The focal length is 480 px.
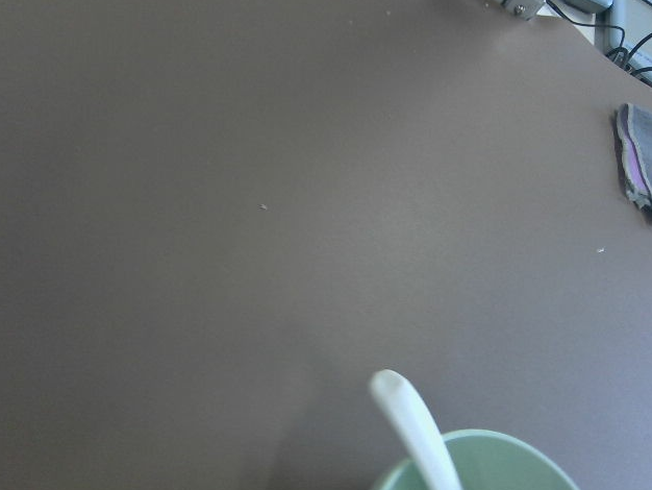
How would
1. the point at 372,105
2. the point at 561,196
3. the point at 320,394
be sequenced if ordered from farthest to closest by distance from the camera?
the point at 561,196 > the point at 372,105 > the point at 320,394

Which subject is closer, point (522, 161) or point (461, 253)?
point (461, 253)

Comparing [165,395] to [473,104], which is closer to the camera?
[165,395]

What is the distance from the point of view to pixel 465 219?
1.203ft

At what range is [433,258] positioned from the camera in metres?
0.340

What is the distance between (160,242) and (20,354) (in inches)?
3.52

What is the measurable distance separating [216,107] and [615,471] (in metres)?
0.356

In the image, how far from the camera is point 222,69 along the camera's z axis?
1.158 feet

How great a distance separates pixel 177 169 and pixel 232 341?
0.115 meters

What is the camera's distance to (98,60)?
321 mm

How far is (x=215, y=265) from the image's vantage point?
28.4 cm

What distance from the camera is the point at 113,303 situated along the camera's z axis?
25.6 cm

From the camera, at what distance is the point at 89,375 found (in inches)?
9.33

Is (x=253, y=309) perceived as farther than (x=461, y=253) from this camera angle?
No

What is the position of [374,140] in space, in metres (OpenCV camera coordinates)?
(0.037, -0.080, 0.373)

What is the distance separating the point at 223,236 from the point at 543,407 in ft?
0.761

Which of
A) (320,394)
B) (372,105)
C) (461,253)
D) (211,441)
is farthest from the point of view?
(372,105)

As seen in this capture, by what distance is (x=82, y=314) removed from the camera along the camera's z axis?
0.249m

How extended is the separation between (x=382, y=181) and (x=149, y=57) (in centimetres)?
18.5

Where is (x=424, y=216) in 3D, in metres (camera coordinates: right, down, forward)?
(0.072, -0.021, 0.355)

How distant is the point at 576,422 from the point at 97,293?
0.305 m

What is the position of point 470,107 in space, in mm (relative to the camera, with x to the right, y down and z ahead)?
(127, -121, 429)

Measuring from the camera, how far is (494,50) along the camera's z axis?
0.484m
